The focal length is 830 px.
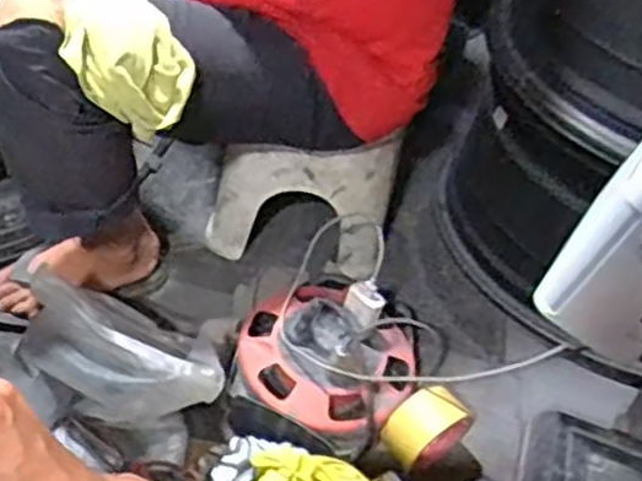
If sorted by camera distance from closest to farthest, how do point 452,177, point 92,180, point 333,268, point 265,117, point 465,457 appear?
point 92,180 → point 265,117 → point 465,457 → point 333,268 → point 452,177

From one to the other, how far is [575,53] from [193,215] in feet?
1.817

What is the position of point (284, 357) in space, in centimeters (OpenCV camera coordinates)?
(-4.4, 13.4, 95.3)

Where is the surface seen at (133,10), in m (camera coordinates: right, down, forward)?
(-0.173, -0.212, 0.749)

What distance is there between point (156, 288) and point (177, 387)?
31.0 cm

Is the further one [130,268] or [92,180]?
[130,268]

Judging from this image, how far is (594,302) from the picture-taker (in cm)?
73.0

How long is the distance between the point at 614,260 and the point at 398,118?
34.2cm

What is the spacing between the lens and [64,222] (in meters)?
0.865

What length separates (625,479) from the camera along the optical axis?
79.6cm

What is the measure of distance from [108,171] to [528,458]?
48.2 cm

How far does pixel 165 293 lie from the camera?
1.111 m

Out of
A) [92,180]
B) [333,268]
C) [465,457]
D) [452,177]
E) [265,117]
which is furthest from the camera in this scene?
[452,177]

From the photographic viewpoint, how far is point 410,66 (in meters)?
0.933

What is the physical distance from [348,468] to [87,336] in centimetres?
30.7

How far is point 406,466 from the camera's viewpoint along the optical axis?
964 mm

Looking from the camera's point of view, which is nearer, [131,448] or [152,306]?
[131,448]

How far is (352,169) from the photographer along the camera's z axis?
3.533 ft

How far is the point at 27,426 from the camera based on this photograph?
406mm

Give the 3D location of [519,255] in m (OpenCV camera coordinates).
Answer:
(0.250, 0.020, 1.136)

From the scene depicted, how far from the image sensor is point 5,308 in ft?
3.284

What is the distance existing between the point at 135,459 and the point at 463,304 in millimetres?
506
